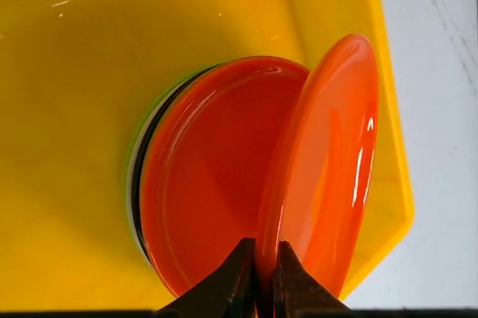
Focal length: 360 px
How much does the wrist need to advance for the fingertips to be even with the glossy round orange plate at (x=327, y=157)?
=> 2.5 inches.
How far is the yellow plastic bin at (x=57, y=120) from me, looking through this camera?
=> 7.0 inches.
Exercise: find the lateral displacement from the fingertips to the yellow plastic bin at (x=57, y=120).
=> 4.1 inches left.
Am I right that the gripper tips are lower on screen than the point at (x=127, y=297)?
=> No.
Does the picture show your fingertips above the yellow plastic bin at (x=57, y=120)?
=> No.
